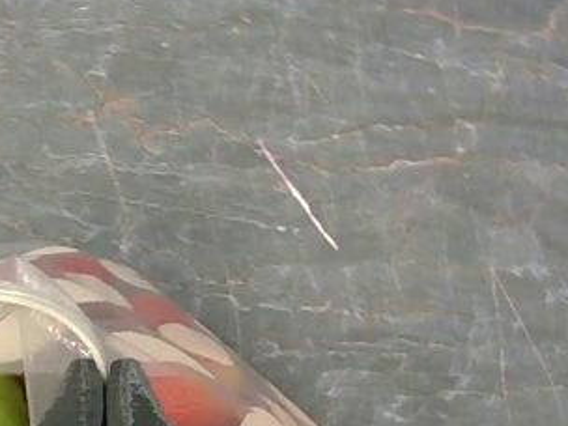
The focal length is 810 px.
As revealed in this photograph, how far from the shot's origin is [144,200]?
39.7cm

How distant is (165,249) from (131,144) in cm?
6.1

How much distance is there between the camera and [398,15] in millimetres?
471

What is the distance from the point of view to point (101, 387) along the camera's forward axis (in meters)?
0.123

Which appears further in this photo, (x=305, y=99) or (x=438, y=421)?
(x=305, y=99)

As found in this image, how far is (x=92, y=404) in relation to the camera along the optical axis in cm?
11.3

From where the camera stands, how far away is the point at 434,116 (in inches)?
17.56

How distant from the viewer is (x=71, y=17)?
438mm

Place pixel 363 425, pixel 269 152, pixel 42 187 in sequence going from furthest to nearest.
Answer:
pixel 269 152, pixel 42 187, pixel 363 425

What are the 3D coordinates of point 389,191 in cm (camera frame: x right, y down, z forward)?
(5.0, -1.0, 42.3)

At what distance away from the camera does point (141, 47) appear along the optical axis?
1.433 feet

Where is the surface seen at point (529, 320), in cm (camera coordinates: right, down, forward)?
(11.1, 5.1, 40.4)

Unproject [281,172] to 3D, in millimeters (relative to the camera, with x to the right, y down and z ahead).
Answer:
(-3, -20, 417)

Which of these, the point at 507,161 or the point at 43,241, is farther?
the point at 507,161

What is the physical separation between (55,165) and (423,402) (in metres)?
0.209

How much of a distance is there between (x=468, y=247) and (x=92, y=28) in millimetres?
225

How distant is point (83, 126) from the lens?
410 mm

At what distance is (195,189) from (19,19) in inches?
5.53

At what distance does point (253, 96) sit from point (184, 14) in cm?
6.4

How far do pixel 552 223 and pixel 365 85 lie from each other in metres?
0.115

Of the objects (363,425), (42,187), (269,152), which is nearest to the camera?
(363,425)

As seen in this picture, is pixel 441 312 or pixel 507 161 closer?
pixel 441 312

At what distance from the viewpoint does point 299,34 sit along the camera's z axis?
1.497 ft
